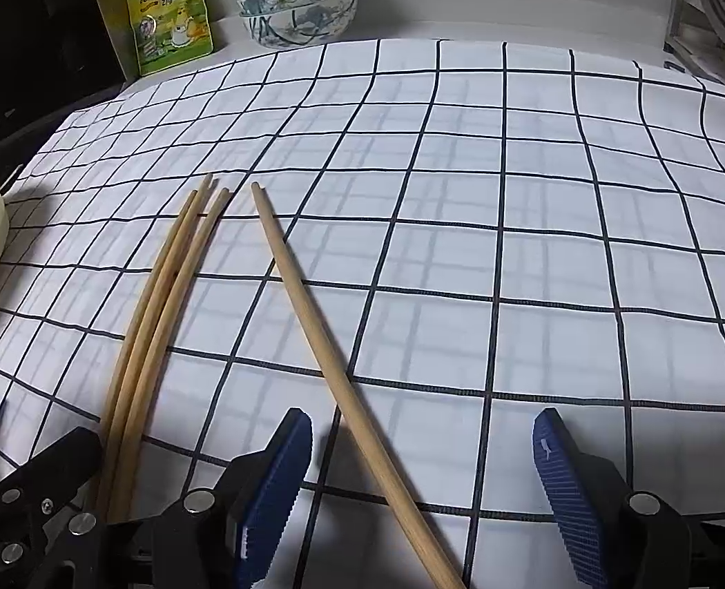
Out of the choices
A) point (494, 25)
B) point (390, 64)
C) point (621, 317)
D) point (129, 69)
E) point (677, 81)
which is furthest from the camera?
point (129, 69)

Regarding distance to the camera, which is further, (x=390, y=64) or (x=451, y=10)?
(x=451, y=10)

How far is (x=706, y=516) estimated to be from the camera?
8.4 cm

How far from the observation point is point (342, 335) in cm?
15.3

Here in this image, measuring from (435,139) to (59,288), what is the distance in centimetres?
23.9

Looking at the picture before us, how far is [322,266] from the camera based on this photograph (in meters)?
0.177

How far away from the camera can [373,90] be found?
27.6cm

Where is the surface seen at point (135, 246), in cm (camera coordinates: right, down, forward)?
(-12.8, -2.8, 21.4)

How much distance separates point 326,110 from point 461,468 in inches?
9.49

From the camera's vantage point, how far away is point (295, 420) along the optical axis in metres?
0.110

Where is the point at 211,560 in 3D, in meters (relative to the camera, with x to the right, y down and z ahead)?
(-0.029, 0.047, 0.063)

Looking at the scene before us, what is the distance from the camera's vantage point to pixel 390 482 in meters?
0.114

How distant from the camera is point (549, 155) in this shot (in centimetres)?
20.2

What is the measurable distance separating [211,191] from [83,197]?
142 mm

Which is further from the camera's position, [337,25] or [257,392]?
[337,25]

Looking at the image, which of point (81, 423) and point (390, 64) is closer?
point (81, 423)

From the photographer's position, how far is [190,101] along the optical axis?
12.90 inches

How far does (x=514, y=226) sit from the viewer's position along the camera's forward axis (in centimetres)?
17.3

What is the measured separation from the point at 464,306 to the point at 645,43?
430 mm

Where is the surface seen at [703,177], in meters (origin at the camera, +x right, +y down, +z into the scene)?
(0.188, -0.071, 0.175)

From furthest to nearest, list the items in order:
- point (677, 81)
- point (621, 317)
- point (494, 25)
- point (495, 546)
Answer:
point (494, 25), point (677, 81), point (621, 317), point (495, 546)

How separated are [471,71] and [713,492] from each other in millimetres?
281

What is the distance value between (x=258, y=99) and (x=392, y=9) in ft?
0.726
